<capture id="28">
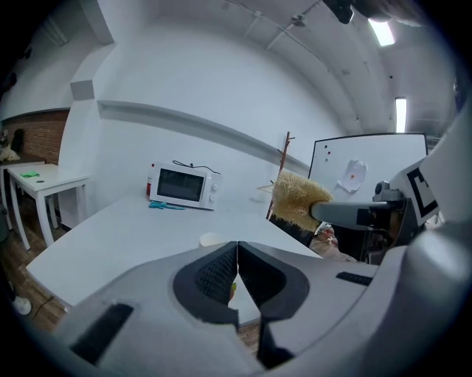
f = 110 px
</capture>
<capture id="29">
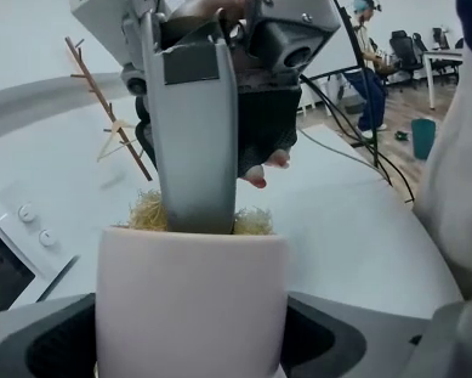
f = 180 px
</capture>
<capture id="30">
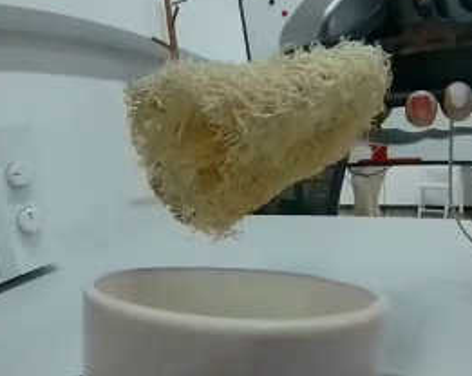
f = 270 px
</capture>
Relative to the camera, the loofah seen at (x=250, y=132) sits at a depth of 2.8 inches.
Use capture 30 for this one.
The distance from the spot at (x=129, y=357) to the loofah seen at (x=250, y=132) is 2.6 inches.
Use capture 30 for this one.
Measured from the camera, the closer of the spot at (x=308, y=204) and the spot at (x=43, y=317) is the spot at (x=43, y=317).
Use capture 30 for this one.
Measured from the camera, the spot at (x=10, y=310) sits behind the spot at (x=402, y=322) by 2.9 inches.
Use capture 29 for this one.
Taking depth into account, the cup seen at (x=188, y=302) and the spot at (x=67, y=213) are 39.6 inches apart.
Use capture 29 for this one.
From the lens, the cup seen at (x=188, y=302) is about 2.3 inches away.
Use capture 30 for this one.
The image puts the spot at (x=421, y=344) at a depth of 6.2 inches.
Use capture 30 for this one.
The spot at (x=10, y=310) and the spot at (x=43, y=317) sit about 3.0 inches from each other.
